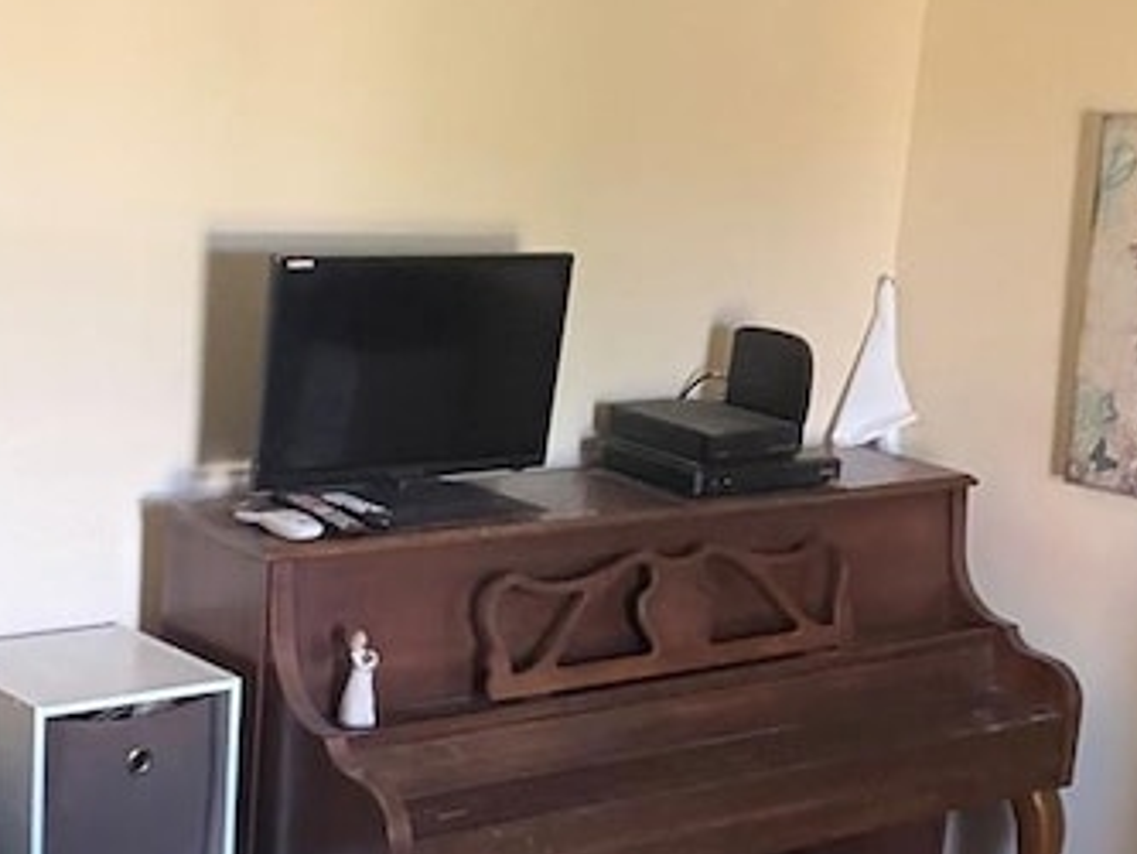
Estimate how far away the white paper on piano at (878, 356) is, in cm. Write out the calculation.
Endpoints: (895, 278), (837, 451)
Actual size ≈ 30.6 cm
Size in the image = sqrt((895 - 837)^2 + (451 - 278)^2) = 182 px
Focal length ≈ 2380 px
Depth = focal length * actual size / size in the image = 2380 * 30.6 / 182 = 400.2 cm
